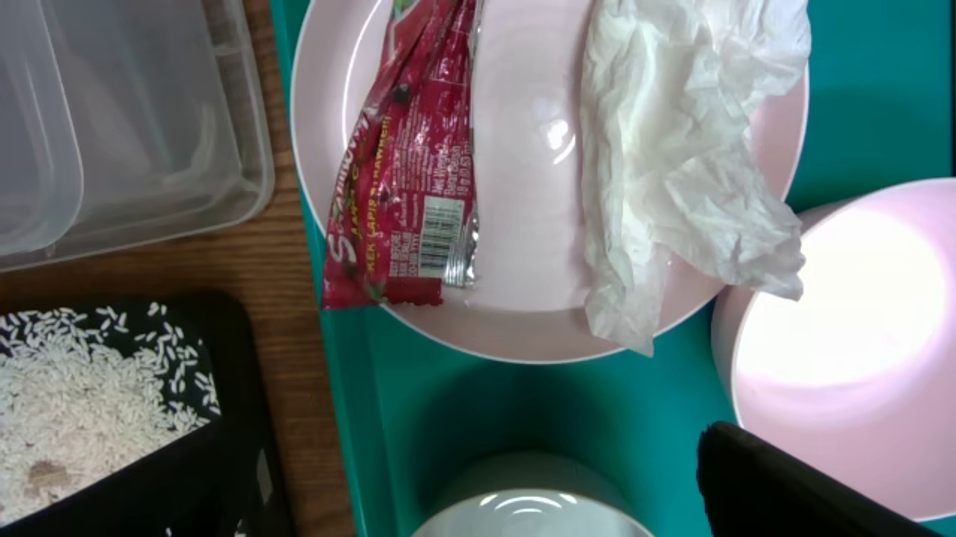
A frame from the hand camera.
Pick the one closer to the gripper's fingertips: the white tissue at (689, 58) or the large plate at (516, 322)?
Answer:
The large plate
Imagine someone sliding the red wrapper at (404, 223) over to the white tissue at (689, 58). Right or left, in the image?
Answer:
Right
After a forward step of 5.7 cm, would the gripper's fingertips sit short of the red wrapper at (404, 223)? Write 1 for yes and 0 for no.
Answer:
1
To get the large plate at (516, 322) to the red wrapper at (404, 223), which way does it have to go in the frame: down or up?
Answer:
Up
